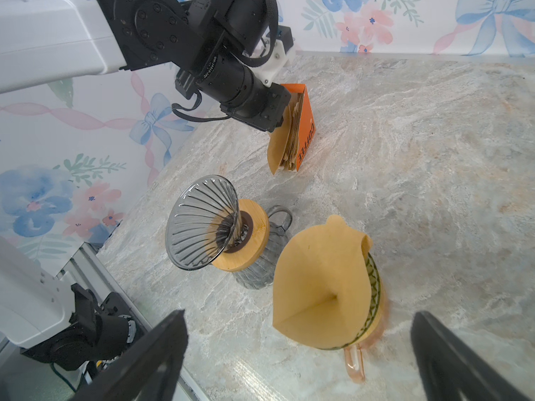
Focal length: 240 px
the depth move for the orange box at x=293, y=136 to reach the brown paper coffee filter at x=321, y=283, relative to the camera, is closer
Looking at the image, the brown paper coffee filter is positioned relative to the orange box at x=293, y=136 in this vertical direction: down.
